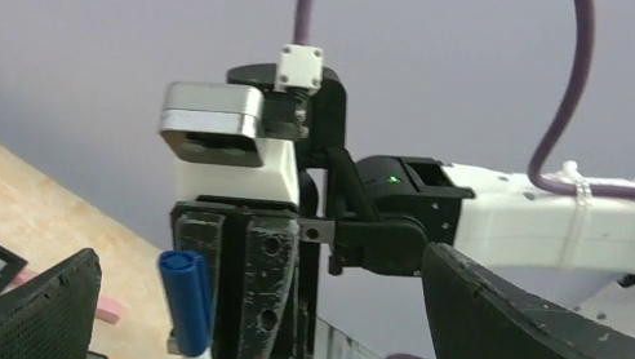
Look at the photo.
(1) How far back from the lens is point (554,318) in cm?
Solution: About 10.0 centimeters.
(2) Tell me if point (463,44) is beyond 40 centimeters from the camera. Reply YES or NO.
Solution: YES.
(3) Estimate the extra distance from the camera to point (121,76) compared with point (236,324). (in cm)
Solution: About 44.8 centimeters.
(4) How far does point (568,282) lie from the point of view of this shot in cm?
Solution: About 73.8 centimeters.
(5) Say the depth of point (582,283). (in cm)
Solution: About 73.6 centimeters.
